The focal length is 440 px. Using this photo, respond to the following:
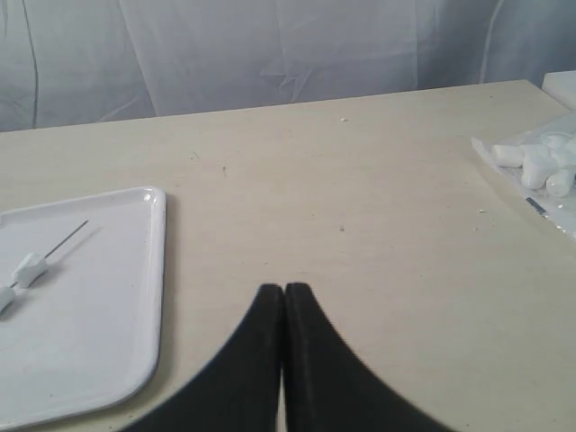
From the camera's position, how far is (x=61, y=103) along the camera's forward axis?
854 mm

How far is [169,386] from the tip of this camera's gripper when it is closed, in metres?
0.219

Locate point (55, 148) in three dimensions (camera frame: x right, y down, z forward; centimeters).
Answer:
(-32.8, -7.0, 63.5)

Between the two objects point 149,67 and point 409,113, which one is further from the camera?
point 149,67

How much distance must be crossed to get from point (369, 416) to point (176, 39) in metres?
0.793

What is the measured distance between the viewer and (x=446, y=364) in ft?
0.968

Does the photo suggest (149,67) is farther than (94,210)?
Yes

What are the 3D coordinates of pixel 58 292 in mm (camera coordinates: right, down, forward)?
(-196, 81, 384)

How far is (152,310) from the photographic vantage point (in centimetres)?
35.4

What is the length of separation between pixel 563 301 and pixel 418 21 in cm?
54.4

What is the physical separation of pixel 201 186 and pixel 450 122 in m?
0.334

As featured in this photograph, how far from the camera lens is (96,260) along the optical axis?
1.361 feet

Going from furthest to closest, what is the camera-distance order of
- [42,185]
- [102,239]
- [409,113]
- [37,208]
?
1. [409,113]
2. [42,185]
3. [37,208]
4. [102,239]

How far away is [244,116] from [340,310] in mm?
408

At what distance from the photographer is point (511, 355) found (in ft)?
0.972

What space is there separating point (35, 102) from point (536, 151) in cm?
84.6

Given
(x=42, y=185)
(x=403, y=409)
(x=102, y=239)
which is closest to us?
(x=403, y=409)

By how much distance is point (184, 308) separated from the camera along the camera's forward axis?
0.357m

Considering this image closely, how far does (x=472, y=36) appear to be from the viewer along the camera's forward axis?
747mm

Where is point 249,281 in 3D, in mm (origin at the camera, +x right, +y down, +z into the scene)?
(-31, 71, 375)

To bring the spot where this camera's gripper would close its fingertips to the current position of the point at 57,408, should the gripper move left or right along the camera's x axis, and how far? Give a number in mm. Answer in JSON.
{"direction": "left", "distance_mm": 148}

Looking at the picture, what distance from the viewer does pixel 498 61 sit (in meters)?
0.773

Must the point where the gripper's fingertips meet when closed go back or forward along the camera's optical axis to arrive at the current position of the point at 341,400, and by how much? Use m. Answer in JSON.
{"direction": "back", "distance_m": 0.054}

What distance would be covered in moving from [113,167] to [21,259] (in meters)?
0.177

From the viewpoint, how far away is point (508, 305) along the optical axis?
32.9cm

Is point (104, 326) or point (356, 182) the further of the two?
point (356, 182)

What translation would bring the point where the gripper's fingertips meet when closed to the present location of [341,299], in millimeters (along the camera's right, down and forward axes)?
(44, 48, 229)
